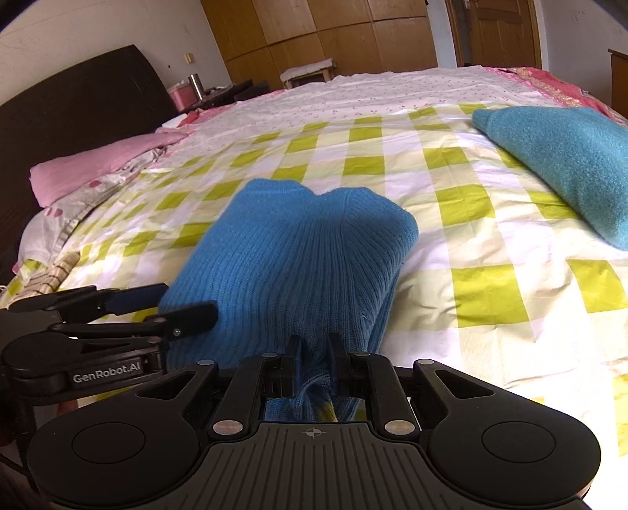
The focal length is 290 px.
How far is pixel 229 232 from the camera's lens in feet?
0.797

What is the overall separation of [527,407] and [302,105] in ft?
2.997

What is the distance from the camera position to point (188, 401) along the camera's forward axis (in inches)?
2.51

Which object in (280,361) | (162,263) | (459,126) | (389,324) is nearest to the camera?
(280,361)

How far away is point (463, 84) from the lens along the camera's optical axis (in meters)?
0.600

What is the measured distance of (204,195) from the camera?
0.447 metres

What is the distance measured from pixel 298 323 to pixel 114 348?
0.305ft

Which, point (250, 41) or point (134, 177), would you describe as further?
point (250, 41)

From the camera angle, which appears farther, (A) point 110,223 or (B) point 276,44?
(B) point 276,44

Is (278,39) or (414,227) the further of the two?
(278,39)

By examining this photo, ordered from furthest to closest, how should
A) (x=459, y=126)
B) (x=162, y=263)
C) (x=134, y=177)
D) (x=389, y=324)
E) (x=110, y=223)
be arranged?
(x=134, y=177) > (x=110, y=223) > (x=459, y=126) > (x=162, y=263) > (x=389, y=324)

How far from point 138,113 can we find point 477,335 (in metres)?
1.638

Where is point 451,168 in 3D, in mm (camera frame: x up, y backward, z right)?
(124, -312, 165)

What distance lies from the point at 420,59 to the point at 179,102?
5.616 ft

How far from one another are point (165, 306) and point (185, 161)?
664 mm

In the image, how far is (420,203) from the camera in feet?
0.930

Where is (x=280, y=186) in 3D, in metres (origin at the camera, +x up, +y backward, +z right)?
(0.092, -0.308, -0.038)

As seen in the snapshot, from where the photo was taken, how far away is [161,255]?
1.154 ft

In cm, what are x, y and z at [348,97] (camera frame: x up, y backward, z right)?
(49.4, -72.8, 9.7)

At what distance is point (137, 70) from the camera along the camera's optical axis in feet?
3.555

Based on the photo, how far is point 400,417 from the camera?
0.060 meters

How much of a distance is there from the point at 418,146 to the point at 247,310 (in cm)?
33.7

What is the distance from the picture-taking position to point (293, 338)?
0.138 m
